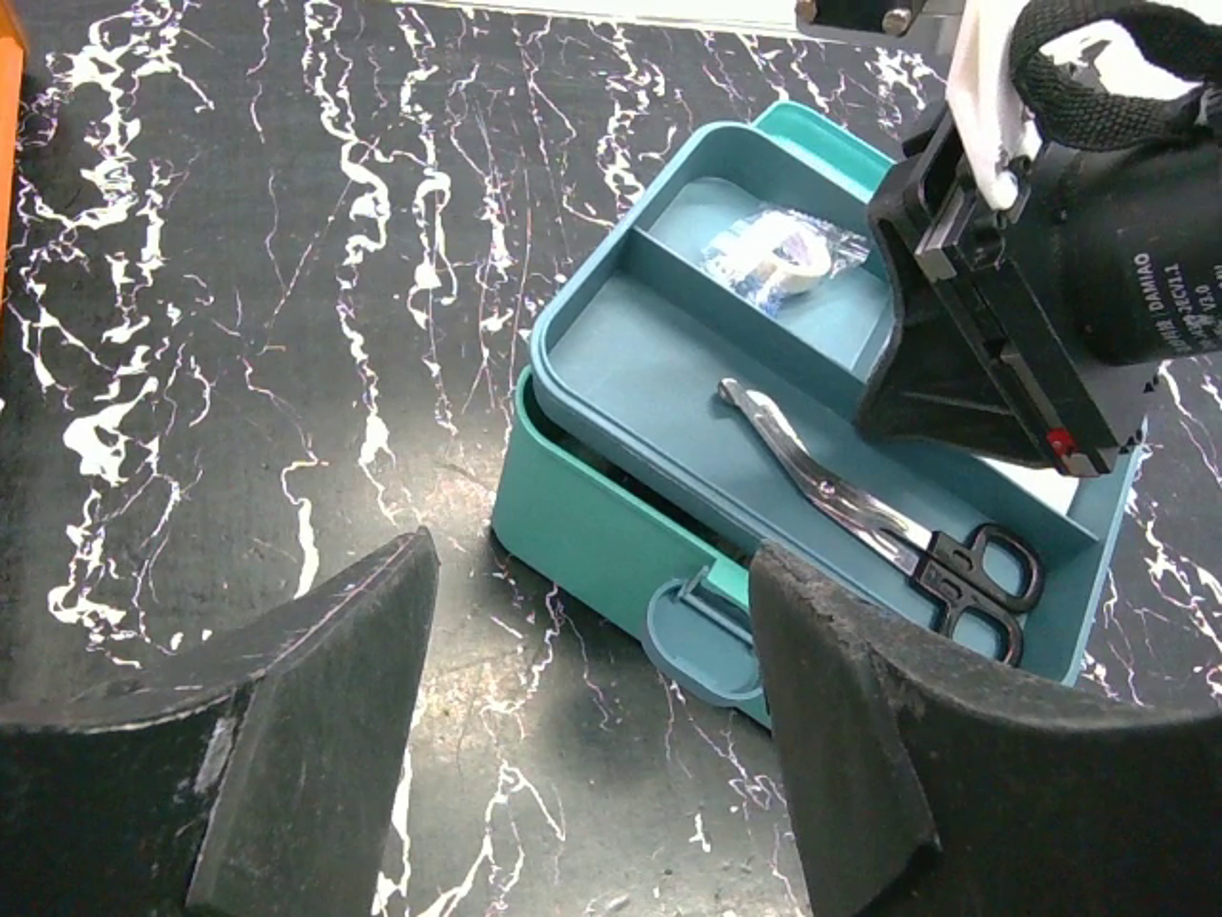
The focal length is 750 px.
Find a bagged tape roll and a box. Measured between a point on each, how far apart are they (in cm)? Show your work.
Bagged tape roll: at (779, 253), depth ≈ 29.4 cm
Box: at (592, 507), depth ≈ 27.6 cm
Difference in the image plane ≈ 12.3 cm
Depth difference = 29.4 − 27.6 = 1.8 cm
Straight-line distance = √(difference in the image plane² + depth difference²) = √(12.3² + 1.8²) = 12.4 cm
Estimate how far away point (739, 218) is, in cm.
31.0
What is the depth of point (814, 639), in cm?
10.4
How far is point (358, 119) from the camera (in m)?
0.475
